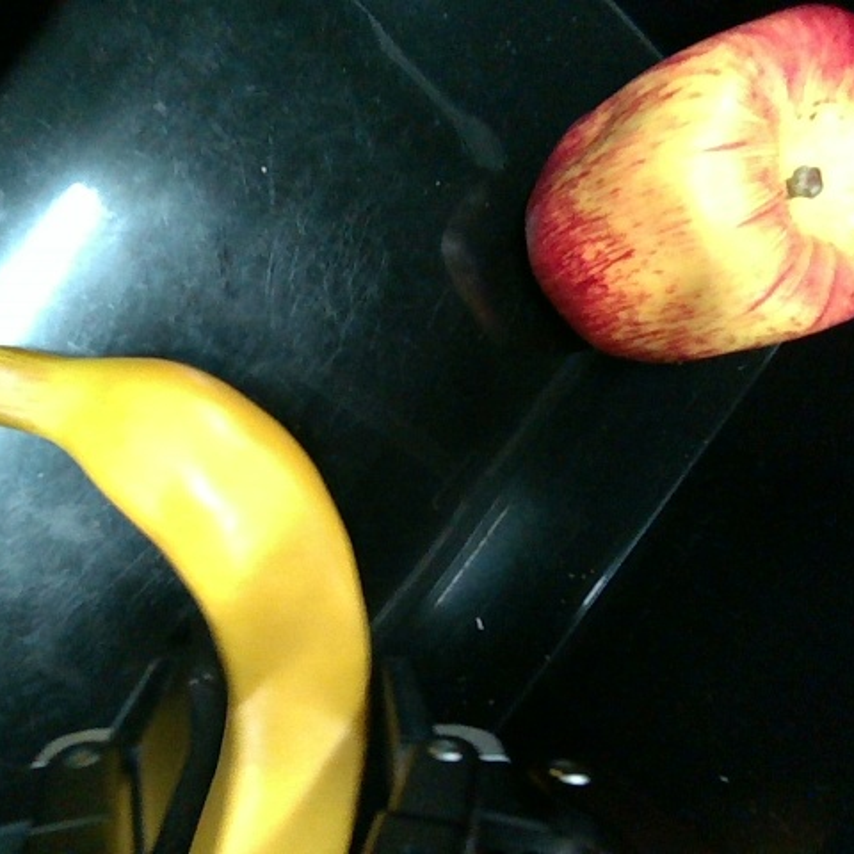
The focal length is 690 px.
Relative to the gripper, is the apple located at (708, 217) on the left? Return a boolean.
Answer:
false
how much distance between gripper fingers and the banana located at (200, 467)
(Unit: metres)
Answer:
Something like 0.063 m.
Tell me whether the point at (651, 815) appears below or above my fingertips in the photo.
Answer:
In the photo, the point at (651, 815) is below the fingertips.
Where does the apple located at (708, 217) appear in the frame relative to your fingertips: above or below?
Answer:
In the frame, the apple located at (708, 217) is above the fingertips.
